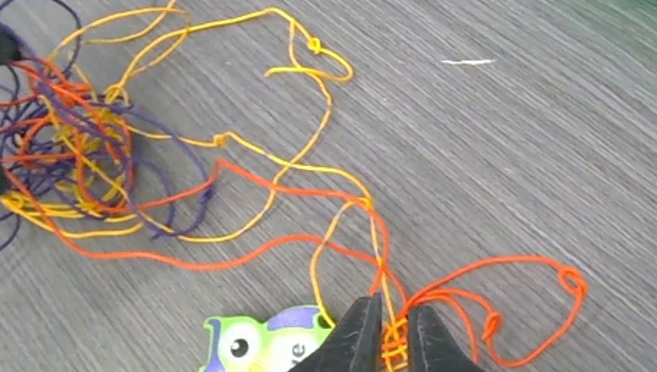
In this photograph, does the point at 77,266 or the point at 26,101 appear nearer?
the point at 77,266

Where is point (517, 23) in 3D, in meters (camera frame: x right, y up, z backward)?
(0.094, 0.080, -0.305)

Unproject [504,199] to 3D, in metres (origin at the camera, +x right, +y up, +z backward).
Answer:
(0.079, -0.006, -0.271)

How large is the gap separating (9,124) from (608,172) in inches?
12.24

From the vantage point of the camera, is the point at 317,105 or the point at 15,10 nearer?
the point at 317,105

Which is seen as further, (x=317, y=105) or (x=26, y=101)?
(x=26, y=101)

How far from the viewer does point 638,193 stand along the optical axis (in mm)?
254

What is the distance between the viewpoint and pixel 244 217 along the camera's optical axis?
1.003ft

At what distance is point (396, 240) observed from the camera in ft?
0.913

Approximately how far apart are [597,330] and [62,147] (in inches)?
10.56

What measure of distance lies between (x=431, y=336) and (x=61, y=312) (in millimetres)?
250

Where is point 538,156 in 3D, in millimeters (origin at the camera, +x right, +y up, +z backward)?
(95, 13, -275)

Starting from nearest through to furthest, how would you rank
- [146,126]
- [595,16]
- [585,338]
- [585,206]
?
[585,338], [585,206], [595,16], [146,126]

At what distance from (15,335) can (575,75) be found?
0.296 metres

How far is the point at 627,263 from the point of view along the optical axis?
244mm

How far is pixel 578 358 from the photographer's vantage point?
0.772 ft

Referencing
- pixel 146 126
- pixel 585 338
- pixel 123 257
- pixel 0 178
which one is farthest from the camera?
pixel 146 126

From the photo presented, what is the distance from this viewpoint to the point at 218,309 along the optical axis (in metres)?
0.290

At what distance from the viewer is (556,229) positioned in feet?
0.849

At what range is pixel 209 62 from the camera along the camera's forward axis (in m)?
0.350

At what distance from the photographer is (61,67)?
1.243ft

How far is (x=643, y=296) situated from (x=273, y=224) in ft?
0.550

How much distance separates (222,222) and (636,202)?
0.190 metres
